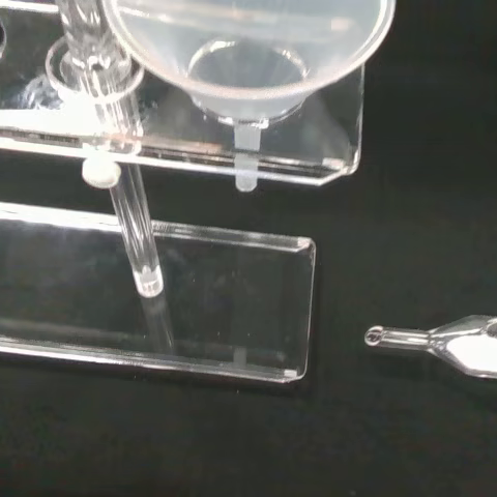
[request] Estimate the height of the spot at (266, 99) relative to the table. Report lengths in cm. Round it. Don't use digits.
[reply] Twenty-two centimetres
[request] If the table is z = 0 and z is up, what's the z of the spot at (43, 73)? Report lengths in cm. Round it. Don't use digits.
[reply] Eighteen centimetres
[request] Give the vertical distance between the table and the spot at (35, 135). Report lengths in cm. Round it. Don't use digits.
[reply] Eighteen centimetres
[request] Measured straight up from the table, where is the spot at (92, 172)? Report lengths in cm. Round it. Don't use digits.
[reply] Fifteen centimetres
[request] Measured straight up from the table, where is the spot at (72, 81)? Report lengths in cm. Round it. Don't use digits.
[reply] Eighteen centimetres
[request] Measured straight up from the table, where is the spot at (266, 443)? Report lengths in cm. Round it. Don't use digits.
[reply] Zero centimetres
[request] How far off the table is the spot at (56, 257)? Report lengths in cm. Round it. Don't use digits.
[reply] Zero centimetres
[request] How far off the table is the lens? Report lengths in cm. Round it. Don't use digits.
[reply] Thirty-five centimetres
